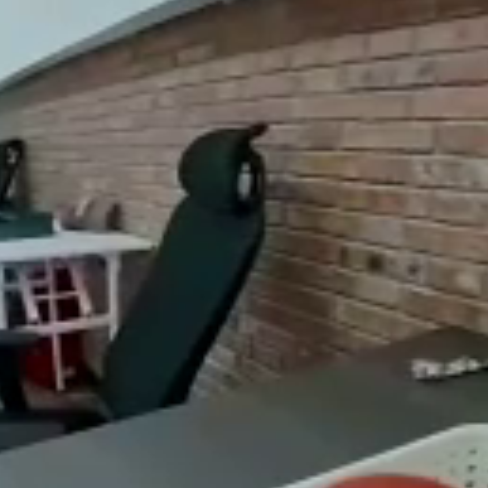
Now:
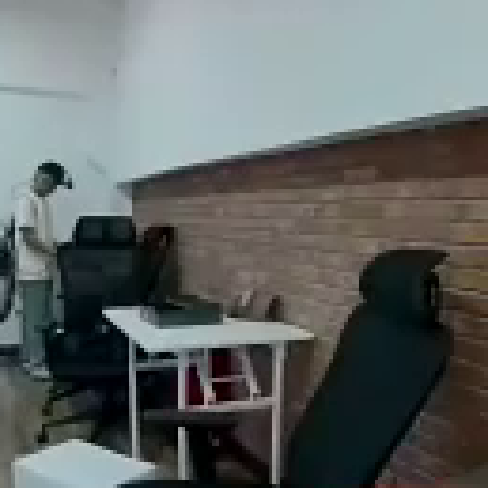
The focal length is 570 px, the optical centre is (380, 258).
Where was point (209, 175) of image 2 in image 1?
[52, 77]
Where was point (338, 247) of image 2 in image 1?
[172, 141]
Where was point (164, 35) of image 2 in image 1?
out of view
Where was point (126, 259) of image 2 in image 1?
out of view
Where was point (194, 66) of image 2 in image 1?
out of view
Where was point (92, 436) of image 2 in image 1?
out of view
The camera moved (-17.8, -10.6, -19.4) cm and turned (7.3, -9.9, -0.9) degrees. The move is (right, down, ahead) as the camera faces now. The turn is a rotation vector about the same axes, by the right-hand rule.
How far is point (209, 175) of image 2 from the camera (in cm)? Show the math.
In image 1: (52, 77)
Lens distortion: too large to triangulate
Depth by eye ≈ 294.3 cm
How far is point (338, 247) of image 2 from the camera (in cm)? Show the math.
In image 1: (172, 141)
Lens distortion: too large to triangulate
Depth by eye ≈ 195.2 cm
